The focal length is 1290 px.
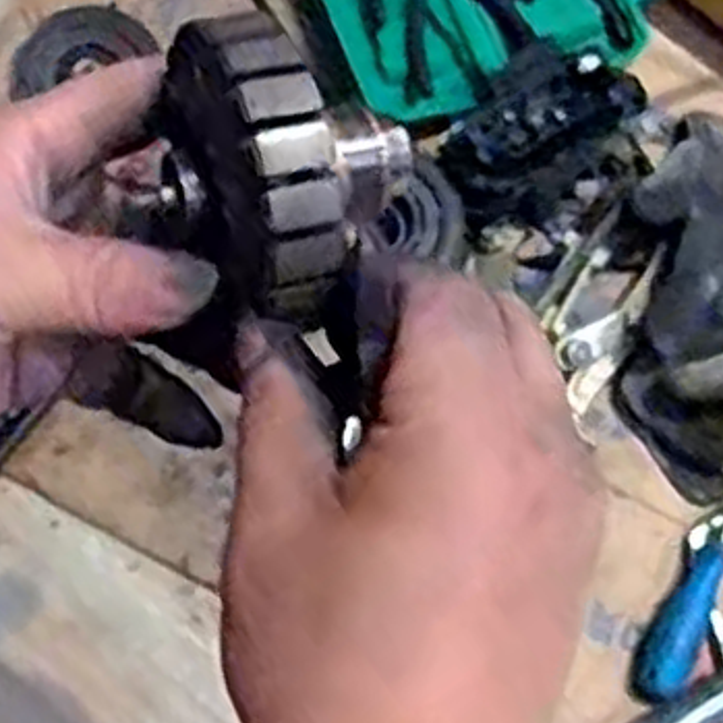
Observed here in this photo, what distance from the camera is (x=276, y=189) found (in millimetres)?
281

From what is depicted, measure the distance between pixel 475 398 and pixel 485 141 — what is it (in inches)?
22.41

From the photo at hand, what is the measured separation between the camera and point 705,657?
0.769 metres

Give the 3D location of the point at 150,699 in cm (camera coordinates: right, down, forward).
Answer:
(-12.5, 20.0, 75.8)

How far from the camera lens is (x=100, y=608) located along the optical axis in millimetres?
779

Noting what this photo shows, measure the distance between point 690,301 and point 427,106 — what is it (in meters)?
0.212

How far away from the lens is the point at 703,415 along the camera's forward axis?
79.6cm

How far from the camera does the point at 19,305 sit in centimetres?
30.0

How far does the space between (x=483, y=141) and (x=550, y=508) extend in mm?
577

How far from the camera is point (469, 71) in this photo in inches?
34.38

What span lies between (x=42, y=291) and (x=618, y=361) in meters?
0.566

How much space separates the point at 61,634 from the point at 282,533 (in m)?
0.549

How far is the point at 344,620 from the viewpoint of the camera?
0.796 ft

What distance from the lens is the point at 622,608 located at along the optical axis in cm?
78.6

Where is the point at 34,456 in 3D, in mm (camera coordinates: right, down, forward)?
(-204, 59, 790)

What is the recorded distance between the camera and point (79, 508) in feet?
2.638

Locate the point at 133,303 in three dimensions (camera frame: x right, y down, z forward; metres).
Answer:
(-0.054, -0.014, 0.299)
